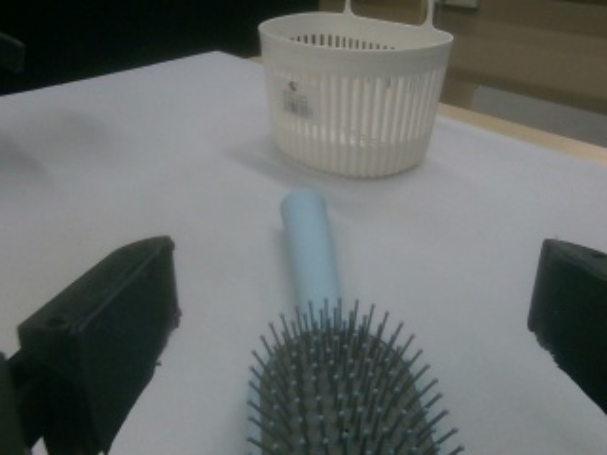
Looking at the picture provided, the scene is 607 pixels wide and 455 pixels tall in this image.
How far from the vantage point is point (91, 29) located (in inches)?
28.31

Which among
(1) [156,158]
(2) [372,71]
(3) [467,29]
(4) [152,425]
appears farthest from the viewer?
(3) [467,29]

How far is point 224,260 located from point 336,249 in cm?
7.1

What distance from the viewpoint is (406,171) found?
35.0 centimetres

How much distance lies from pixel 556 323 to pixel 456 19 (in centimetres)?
188.2

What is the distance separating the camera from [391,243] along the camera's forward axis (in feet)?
0.88

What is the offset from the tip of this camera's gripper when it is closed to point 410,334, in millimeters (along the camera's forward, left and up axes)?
(96, -43, -48)

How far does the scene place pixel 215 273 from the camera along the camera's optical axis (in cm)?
24.7

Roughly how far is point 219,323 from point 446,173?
233 mm

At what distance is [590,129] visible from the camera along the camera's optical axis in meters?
1.58

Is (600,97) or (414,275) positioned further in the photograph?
(600,97)

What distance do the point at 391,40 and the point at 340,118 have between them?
10.9 centimetres

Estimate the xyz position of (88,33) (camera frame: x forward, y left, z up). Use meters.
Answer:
(0.717, 0.371, 0.336)

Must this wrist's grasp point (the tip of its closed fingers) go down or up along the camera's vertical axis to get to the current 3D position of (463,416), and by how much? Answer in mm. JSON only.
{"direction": "down", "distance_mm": 74}

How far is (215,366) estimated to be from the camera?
0.19 meters

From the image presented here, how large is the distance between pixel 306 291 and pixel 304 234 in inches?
1.45

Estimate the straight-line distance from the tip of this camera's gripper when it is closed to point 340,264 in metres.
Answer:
0.14

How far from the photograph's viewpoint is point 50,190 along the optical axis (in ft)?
1.08

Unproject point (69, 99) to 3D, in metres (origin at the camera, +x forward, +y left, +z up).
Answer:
(0.507, 0.285, 0.156)

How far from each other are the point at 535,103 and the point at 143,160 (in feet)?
5.82

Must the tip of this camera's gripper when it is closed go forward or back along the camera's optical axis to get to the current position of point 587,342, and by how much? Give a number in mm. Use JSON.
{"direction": "back", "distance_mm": 35}

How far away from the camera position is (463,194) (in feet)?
1.05

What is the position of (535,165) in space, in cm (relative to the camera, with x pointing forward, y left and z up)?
(35.9, -20.7, 5.5)

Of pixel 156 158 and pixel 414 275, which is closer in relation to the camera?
pixel 414 275

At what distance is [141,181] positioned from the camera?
0.34 metres

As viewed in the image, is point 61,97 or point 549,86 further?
point 549,86

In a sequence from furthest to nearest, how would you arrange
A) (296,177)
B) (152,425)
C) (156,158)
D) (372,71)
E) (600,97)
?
(600,97) → (156,158) → (296,177) → (372,71) → (152,425)
